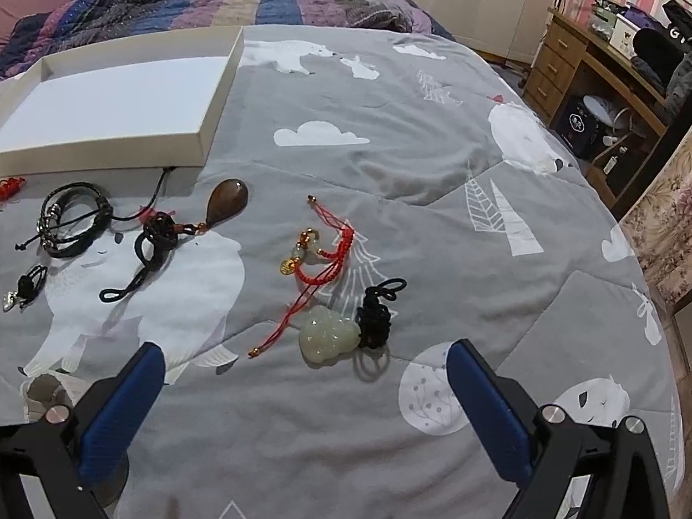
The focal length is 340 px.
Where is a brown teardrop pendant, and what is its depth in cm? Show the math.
Location: (228, 200)
Edge pixels: (207, 209), (247, 188)
Size in the image = sqrt((247 - 207)^2 + (209 - 188)^2) = 45 px
Physical size: about 3.2 cm
Distance from the camera = focal length * physical size / size in the image = 340 * 3.2 / 45 = 24.2 cm
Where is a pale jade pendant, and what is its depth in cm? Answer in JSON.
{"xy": [328, 336], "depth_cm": 18.3}
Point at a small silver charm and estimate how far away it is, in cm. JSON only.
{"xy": [20, 294], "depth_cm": 17.5}
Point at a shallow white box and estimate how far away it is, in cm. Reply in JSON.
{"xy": [81, 155], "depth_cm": 23.7}
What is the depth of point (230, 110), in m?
0.31
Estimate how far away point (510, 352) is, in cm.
18.2
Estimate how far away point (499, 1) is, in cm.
180.6
